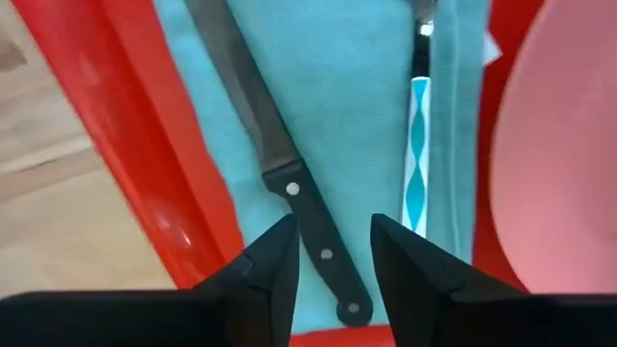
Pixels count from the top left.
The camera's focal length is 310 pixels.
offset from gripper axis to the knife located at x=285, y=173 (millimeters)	left: 22, up: 6
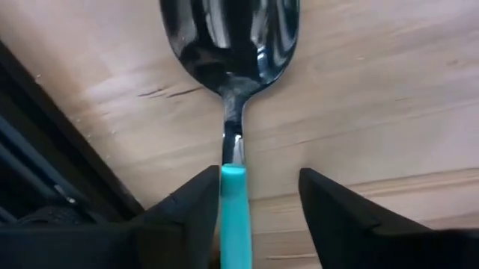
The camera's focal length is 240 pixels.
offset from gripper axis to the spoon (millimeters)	left: 13, up: 59
